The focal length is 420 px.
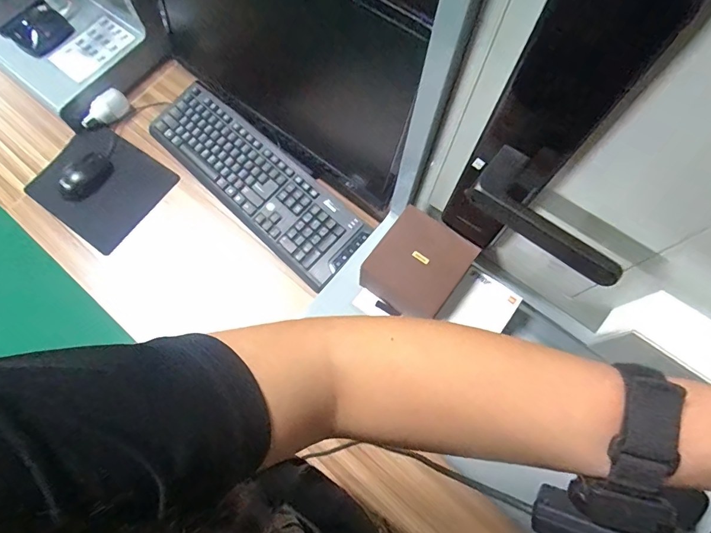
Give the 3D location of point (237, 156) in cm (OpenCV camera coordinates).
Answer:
(-21.9, -20.3, 76.1)

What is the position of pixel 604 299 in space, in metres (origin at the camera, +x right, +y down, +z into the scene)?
(0.308, 0.042, 0.559)

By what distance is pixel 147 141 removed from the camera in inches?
32.18

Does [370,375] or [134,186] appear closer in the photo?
[370,375]

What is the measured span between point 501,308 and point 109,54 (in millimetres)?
911

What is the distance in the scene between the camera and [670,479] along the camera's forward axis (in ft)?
0.730

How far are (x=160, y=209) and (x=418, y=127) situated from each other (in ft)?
1.842

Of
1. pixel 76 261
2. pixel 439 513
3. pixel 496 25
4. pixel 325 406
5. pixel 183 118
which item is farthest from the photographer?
pixel 76 261

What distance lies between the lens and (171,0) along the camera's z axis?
2.451ft

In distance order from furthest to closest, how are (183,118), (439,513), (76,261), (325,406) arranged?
(76,261)
(183,118)
(439,513)
(325,406)

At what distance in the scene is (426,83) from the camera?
41.3 centimetres

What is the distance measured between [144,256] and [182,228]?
0.124 metres

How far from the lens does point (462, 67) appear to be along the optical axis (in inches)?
15.67

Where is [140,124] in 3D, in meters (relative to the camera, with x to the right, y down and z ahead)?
(-0.436, -0.287, 0.815)

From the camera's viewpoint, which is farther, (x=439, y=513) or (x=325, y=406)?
(x=439, y=513)

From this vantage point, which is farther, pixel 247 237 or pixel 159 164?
pixel 247 237

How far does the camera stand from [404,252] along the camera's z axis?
55.7 centimetres

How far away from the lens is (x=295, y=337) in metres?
0.222

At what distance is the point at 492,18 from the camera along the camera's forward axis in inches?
13.53

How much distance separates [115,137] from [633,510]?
93.3cm

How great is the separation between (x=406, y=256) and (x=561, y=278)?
202mm

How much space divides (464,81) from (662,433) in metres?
0.323

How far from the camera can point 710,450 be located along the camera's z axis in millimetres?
218
